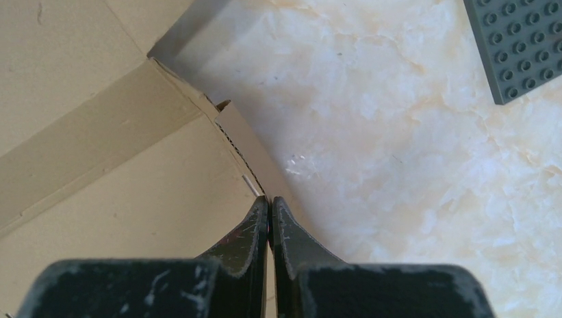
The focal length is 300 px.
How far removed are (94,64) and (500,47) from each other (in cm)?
31.8

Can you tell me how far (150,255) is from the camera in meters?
0.263

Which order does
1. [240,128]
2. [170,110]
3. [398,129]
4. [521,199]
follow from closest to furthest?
[240,128], [170,110], [398,129], [521,199]

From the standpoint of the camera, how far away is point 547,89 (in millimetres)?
261

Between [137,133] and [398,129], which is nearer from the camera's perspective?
[137,133]

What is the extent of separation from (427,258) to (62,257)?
13.43 inches

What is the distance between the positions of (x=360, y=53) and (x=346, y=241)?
0.554ft

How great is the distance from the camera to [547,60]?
243 millimetres

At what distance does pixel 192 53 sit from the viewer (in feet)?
0.749

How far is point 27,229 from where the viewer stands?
0.244 metres

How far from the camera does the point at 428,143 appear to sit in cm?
26.4

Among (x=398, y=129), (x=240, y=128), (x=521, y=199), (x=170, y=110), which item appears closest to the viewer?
(x=240, y=128)

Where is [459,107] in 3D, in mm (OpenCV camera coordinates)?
(156, -46, 258)

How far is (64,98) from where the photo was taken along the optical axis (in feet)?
0.735

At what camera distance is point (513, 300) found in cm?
31.7

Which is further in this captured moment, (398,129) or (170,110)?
(398,129)

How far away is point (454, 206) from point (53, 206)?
0.358 m

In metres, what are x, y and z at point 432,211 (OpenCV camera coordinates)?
(0.145, 0.050, 0.281)

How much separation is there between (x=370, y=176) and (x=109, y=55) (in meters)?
0.232

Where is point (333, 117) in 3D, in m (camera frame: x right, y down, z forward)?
(0.044, -0.035, 0.250)

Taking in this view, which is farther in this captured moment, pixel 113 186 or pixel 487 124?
pixel 487 124

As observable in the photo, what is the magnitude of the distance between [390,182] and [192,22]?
21.4 cm

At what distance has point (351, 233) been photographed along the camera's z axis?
279 mm
